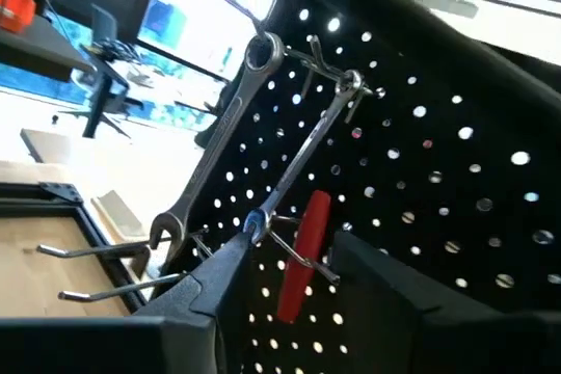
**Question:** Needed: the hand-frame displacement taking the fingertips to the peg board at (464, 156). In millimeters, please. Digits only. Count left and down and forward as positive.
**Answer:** -88, -13, 63

